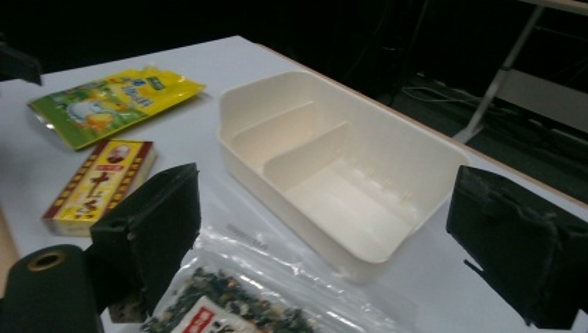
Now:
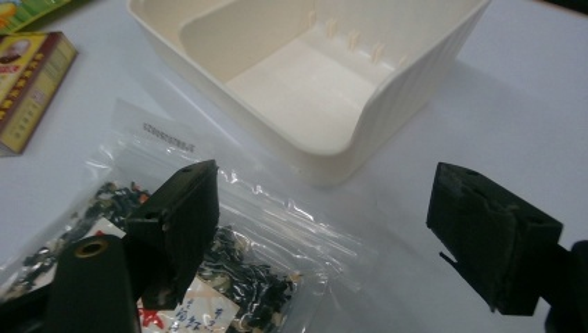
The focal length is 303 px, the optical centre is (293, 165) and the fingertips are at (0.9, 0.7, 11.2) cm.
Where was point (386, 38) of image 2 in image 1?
[395, 177]
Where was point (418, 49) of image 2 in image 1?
[417, 189]
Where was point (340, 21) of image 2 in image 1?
[360, 160]
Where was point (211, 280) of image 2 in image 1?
out of view
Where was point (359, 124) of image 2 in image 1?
[399, 244]
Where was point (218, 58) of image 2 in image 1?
[281, 179]
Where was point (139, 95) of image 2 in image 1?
[213, 197]
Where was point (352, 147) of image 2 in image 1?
[390, 259]
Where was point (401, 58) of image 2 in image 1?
[404, 192]
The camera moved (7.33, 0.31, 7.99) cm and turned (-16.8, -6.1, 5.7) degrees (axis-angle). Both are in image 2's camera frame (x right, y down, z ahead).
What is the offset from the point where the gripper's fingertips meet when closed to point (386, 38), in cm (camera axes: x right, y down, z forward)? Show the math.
Match in image 1: (395, 177)
Lens distortion: small
Without the rotation = (395, 177) rotated by (16.8, 6.1, -5.7) degrees = (433, 72)
Disparity in x = 433 - 386 = 47 px
Pixels from centre = 433 - 293 = 140 px
Depth = (focal length × move right - pixels from centre × move ahead) / disparity = (303 × 7.33 - 140 × 7.99) / 47 = (2220.99 - 1118.6) / 47 = 1102.39 / 47 = 23.5 cm
Right of the camera ≈ 7.2 cm
Down from the camera ≈ -10.0 cm
Offset = (right, down, depth) - fingertips = (7.2, -10.0, 23.5) - (0.9, 0.7, 11.2) = (6.3, -10.7, 12.3) cm
Is that point where the fingertips would close? no
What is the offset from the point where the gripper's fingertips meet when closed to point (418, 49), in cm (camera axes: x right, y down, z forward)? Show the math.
Match in image 1: (417, 189)
Lens distortion: small
Without the rotation = (417, 189) rotated by (16.8, 6.1, -5.7) degrees = (458, 83)
Disparity in x = 458 - 418 = 40 px
Pixels from centre = 458 - 293 = 165 px
Depth = (focal length × move right - pixels from centre × move ahead) / disparity = (303 × 7.33 - 165 × 7.99) / 40 = (2220.99 - 1318.35) / 40 = 902.64 / 40 = 22.6 cm
Right of the camera ≈ 9.3 cm
Down from the camera ≈ -8.8 cm
Offset = (right, down, depth) - fingertips = (9.3, -8.8, 22.6) - (0.9, 0.7, 11.2) = (8.4, -9.5, 11.4) cm
Is that point where the fingertips would close? no
